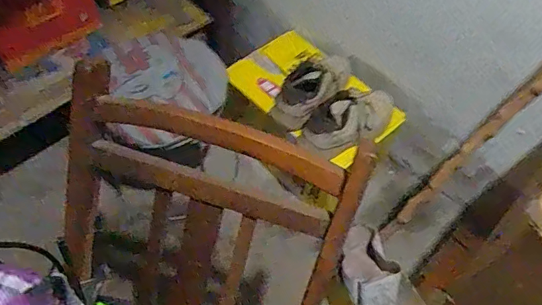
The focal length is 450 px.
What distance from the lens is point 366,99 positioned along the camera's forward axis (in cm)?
103.8

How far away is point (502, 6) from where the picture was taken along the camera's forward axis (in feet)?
3.295

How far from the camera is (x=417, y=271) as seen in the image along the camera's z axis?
1.073 m

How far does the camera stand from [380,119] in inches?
41.71

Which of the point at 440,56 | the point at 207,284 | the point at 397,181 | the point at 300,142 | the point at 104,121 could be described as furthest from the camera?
the point at 397,181

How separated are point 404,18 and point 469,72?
23.7 centimetres

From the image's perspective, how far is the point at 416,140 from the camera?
3.961ft

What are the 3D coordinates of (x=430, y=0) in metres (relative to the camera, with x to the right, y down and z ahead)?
(0.358, -0.340, 1.000)

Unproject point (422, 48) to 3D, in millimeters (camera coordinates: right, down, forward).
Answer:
(367, -253, 1084)

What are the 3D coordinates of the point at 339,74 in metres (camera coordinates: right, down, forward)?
(0.165, -0.187, 1.073)

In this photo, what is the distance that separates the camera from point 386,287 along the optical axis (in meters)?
0.912

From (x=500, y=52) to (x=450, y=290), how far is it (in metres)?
0.581

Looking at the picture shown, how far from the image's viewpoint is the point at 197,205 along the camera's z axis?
514 mm

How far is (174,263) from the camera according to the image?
1.811ft

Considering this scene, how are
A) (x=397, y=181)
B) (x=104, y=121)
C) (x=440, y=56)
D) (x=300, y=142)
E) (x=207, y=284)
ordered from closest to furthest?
(x=104, y=121) < (x=207, y=284) < (x=300, y=142) < (x=440, y=56) < (x=397, y=181)

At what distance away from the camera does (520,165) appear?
102.5 cm

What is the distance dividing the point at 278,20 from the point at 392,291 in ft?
2.144

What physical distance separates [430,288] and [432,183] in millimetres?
273

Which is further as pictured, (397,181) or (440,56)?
(397,181)

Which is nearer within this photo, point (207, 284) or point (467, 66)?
point (207, 284)

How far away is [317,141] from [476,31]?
476 millimetres

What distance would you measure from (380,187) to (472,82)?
36.2 cm
